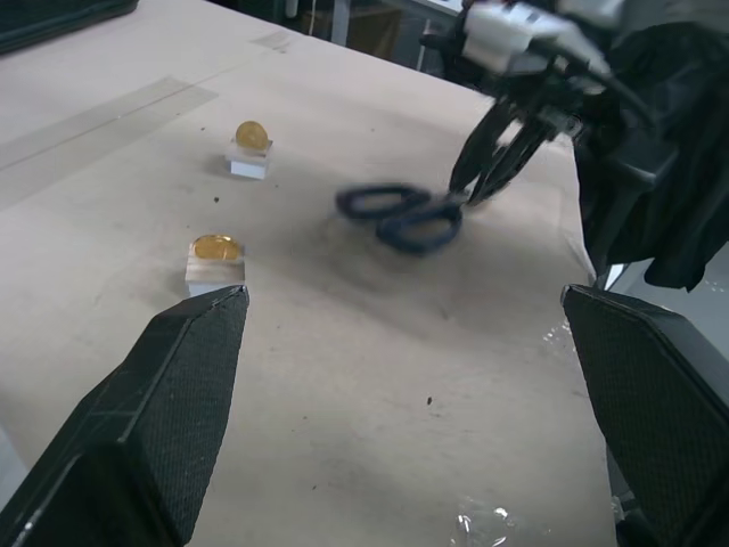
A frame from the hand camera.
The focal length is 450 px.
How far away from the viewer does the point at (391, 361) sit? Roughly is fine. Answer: 9 in
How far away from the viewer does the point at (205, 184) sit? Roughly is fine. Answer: 12 in
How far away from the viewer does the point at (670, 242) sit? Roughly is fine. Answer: 34 in
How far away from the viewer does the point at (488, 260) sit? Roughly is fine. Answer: 12 in
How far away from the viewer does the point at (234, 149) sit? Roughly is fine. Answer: 13 in
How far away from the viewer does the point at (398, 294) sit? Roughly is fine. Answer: 10 in
